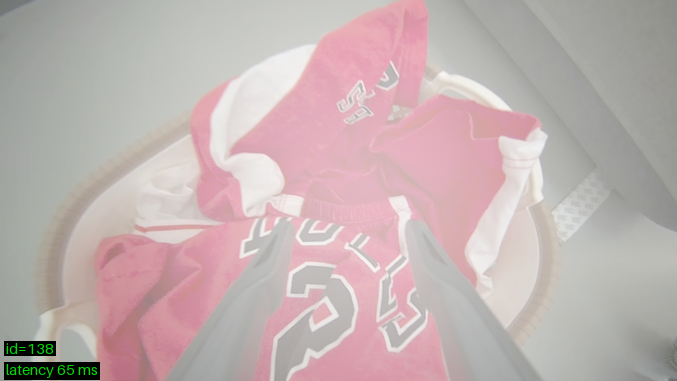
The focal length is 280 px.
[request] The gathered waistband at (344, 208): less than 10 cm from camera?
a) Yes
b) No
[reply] b
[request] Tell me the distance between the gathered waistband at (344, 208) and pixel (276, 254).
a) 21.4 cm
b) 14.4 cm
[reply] b
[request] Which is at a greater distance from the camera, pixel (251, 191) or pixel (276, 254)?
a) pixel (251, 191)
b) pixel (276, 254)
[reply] a
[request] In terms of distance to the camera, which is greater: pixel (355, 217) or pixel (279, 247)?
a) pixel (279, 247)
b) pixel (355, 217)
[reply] b
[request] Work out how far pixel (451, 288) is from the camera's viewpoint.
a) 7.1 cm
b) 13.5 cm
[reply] a
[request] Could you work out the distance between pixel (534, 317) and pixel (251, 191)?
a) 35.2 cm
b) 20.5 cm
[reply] b
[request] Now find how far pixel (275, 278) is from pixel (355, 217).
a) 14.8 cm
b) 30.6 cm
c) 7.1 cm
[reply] a
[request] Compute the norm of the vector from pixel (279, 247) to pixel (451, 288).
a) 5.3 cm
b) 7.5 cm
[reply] a
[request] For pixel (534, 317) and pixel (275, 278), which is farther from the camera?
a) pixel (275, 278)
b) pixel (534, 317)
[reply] b
